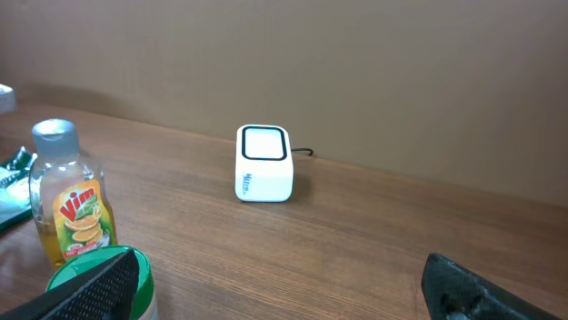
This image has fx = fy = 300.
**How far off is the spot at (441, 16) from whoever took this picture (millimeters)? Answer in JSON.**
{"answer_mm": 482}

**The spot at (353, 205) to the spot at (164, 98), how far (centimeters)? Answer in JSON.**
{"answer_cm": 50}

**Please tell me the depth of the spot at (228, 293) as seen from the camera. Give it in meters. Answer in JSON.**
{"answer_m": 0.31}

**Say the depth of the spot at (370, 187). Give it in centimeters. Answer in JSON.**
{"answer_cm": 55}

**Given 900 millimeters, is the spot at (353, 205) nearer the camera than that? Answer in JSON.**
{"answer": true}

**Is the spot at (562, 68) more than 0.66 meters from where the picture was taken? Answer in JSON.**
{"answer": false}

